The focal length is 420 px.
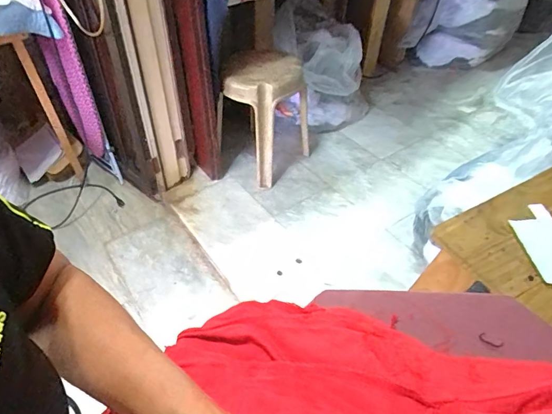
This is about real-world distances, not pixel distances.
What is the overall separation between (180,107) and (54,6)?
54.6 centimetres

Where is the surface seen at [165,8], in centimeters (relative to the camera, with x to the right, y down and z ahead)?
(-36.8, -65.5, 135.5)

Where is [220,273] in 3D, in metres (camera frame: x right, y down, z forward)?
(-0.206, 0.240, 1.485)

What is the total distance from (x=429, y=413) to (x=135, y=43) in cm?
129.3

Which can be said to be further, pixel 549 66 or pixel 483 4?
pixel 483 4

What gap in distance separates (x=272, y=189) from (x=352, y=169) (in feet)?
1.311

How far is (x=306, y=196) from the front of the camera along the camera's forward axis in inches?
67.90

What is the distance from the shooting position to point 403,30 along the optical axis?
85.55 inches

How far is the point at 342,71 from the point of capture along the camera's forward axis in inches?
71.91

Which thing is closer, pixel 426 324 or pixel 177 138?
pixel 426 324

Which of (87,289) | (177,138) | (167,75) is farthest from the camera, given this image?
(177,138)

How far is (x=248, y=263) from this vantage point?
1.509 m

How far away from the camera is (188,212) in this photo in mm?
1637

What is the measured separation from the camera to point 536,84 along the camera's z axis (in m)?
1.901

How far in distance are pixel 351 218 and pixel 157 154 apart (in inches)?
31.37

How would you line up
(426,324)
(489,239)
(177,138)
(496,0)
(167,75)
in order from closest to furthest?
(426,324) → (489,239) → (167,75) → (177,138) → (496,0)

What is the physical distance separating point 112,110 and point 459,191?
1248 millimetres

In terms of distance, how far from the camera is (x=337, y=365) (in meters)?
0.304

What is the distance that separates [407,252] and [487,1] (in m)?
1.609

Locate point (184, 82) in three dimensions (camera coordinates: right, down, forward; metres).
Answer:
(-0.358, -0.479, 1.591)

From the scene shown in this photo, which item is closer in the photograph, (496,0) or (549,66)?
(549,66)

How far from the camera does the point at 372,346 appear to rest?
12.59 inches

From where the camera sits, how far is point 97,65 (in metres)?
1.401
